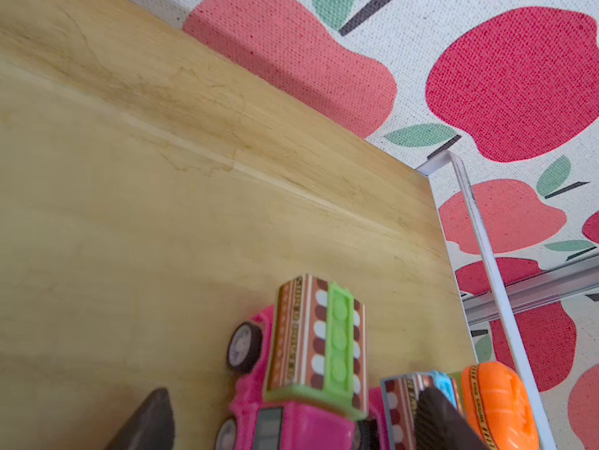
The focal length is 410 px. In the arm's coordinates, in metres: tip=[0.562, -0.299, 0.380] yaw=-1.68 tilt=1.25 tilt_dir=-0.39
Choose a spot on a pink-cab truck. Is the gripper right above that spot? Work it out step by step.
Pink-cab truck: pixel (283, 448)
Spot straight below the gripper: (286, 410)
Error right in the image ~ 0.000 m
Error up in the image ~ -0.007 m
Image right, in the arm's axes = (cos(yaw), sin(yaw)) = (cos(-1.68), sin(-1.68)) = (-0.109, -0.994)
Image up, in the arm's axes = (-sin(yaw), cos(yaw)) = (0.994, -0.109)
Move = error right * image right + error up * image up = 0.000 * (-0.109, -0.994) + (-0.007) * (0.994, -0.109) = (-0.007, 0.001) m
Target = tip + move = (0.562, -0.299) + (-0.007, 0.001) = (0.555, -0.298) m
Distance to move = sqrt((-0.007)**2 + 0.001**2) = 0.007 m
Lined up (within 0.02 m)? 0.007 < 0.02, so yes
